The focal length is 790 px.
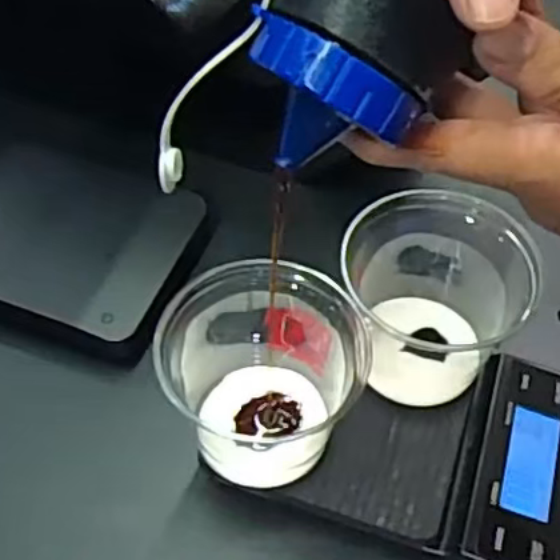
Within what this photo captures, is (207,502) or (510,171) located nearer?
(510,171)

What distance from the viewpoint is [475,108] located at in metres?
0.28

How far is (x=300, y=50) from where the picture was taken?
0.24 metres

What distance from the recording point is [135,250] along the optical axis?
0.50m

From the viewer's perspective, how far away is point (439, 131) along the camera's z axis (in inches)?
10.77

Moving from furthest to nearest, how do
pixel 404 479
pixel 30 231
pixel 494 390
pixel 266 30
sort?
pixel 30 231 → pixel 494 390 → pixel 404 479 → pixel 266 30

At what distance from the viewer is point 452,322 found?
0.45 meters

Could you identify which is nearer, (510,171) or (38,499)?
(510,171)

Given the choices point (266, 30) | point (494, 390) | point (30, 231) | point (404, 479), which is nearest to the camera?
point (266, 30)

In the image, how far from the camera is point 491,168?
26.4 cm

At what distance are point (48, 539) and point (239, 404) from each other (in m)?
0.12

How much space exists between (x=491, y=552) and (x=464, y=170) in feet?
0.71

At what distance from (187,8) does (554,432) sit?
1.093 feet

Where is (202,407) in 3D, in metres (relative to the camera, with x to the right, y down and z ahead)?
(-0.042, 0.068, 0.419)

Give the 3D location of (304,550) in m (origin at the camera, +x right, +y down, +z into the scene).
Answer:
(0.013, 0.143, 0.412)

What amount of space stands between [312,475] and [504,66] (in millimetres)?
233

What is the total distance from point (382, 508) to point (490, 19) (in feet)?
0.83

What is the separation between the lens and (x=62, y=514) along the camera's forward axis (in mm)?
424

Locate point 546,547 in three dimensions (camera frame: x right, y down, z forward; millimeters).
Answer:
(135, 136, 399)

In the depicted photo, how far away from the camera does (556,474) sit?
1.400 feet

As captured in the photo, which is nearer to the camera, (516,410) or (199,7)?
(516,410)

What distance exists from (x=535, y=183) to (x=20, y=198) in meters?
0.37

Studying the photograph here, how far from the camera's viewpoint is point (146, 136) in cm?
59.1
